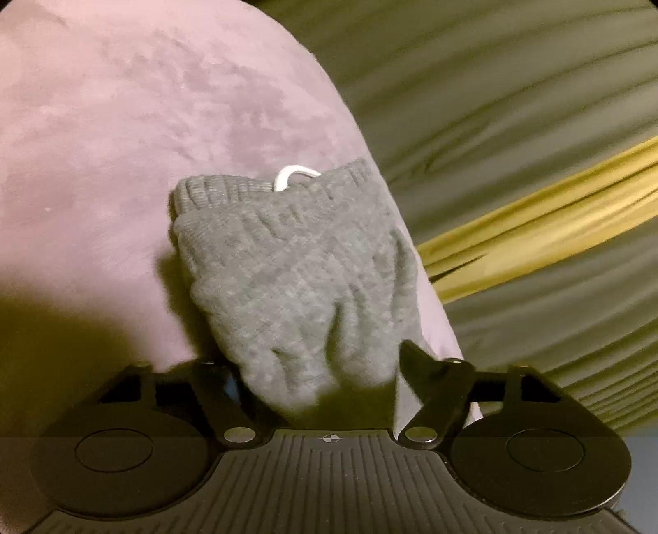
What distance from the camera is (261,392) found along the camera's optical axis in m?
0.10

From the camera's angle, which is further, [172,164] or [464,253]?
[464,253]

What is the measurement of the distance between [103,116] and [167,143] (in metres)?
0.04

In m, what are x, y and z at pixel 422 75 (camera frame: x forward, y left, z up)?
(0.885, -0.297, 0.685)

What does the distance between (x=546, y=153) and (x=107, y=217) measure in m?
1.16

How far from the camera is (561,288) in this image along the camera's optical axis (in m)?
1.00

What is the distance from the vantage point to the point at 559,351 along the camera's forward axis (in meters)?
1.09

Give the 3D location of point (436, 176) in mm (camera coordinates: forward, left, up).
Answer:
(1018, -354, 343)

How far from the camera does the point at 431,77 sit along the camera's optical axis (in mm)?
876

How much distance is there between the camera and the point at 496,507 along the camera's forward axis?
37mm

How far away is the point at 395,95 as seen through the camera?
95.4 centimetres

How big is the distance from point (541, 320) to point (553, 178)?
58.8 cm

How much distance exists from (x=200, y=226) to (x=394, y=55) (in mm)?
1118

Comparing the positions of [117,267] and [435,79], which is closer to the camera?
[117,267]

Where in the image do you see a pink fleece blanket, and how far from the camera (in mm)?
(123, 143), 98 mm

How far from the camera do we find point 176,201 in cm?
11.2

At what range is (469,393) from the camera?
7.8 cm

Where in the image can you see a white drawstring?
(280, 178)

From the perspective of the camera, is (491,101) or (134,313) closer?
(134,313)
